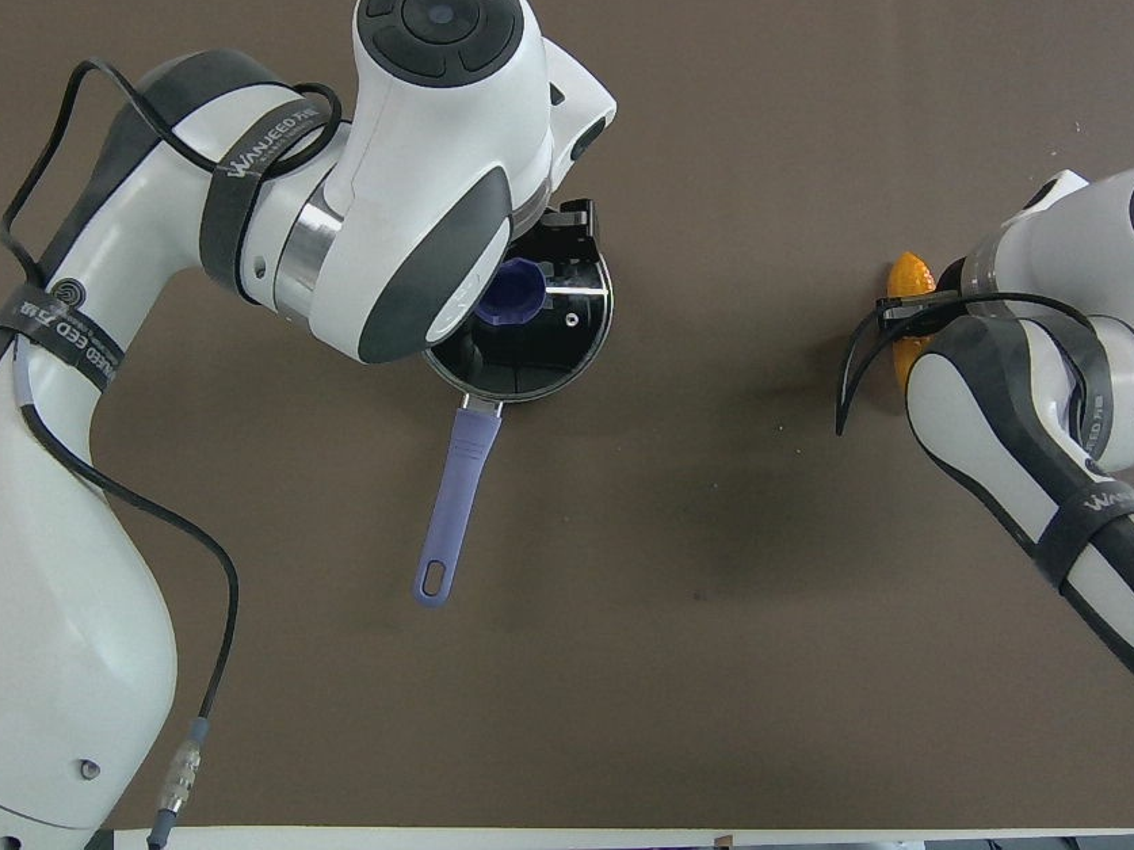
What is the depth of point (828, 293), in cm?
86.5
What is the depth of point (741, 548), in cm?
84.1
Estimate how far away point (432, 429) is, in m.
0.851
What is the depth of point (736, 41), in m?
0.888
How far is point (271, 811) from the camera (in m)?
0.814
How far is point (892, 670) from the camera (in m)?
0.824
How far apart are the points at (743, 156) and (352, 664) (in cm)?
59.1
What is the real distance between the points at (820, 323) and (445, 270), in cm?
54.4
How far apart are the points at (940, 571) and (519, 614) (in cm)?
38.4
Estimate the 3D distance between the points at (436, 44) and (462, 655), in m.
0.600
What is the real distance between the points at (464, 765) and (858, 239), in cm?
59.8
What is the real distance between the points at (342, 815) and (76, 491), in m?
0.557
